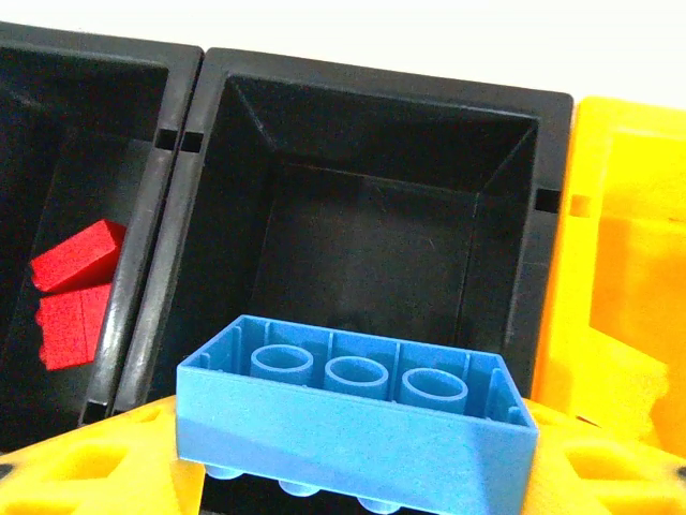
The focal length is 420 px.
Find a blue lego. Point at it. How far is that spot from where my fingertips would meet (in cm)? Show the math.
Where the fingertips would meet: pixel (345, 424), depth ~ 9.3 cm
Blue lego: pixel (359, 412), depth ~ 6.9 cm
Forward = object depth - fingertip depth = 6.9 - 9.3 = -2.4 cm
Right of the fingertips ~ 0.2 cm
Down from the fingertips ~ -1.1 cm
Straight-line distance = sqrt(forward**2 + right**2 + down**2) = sqrt((-2.4)**2 + 0.2**2 + (-1.1)**2) = 2.6 cm
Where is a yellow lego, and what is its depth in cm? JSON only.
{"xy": [621, 380], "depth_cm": 15.5}
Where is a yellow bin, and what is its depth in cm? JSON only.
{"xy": [627, 215], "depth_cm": 19.0}
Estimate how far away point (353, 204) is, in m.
0.206
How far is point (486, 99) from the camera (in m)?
0.131
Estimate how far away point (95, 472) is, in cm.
6.2
